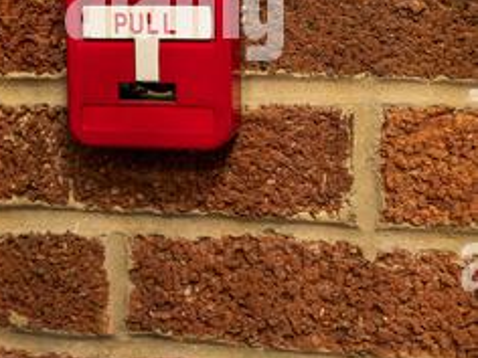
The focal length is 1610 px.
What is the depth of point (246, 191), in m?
0.818
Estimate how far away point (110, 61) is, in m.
0.792
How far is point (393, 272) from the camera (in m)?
0.805
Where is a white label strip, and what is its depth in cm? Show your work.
Location: (146, 23)
Endpoints: (84, 21), (211, 23)
Size in pixels = sqrt((211 - 84)^2 + (23 - 21)^2) = 127 px
Real size: about 6.2 cm
Distance from the camera = focal length * real size / size in pixels = 1610 * 6.2 / 127 = 78.6 cm
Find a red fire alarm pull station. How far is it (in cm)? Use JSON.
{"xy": [152, 23], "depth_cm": 78.6}
